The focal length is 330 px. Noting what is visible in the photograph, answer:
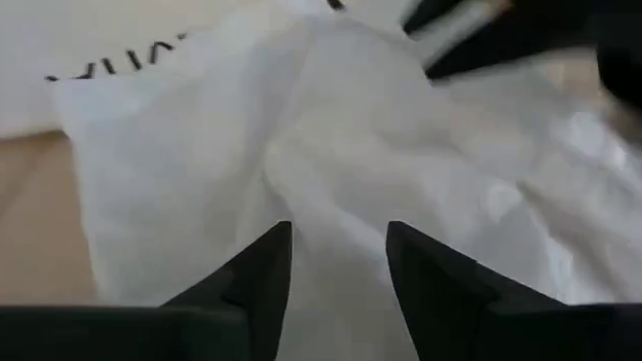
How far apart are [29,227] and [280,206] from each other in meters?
0.124

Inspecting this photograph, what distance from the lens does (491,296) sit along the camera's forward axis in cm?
6.1

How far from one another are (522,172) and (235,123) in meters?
0.165

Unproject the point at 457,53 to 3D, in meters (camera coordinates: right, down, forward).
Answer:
(0.054, -0.050, 0.133)

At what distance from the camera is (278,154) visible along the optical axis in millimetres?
179

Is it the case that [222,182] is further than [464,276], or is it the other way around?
[222,182]

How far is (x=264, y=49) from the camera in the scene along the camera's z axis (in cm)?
20.6

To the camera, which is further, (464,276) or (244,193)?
(244,193)

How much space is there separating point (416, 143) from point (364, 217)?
0.196 ft

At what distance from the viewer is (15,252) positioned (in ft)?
0.511

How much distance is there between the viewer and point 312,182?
17.2 centimetres

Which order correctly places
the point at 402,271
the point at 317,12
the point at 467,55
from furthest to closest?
1. the point at 317,12
2. the point at 467,55
3. the point at 402,271

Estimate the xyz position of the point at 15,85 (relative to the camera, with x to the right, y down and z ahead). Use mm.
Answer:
(-159, -49, 171)

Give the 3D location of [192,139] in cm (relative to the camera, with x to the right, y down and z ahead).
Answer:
(-6.9, -2.2, 17.7)

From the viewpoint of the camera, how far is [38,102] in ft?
0.564

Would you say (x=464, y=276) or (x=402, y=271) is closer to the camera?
(x=464, y=276)

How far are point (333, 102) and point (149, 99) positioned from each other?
10.3 centimetres

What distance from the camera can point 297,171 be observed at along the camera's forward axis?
0.175m

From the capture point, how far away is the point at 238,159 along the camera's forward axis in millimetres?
178

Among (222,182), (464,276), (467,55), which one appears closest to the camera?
(464,276)

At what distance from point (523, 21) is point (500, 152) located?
0.285ft

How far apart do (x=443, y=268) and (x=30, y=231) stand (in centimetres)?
19.1

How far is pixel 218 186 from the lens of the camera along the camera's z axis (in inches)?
6.70
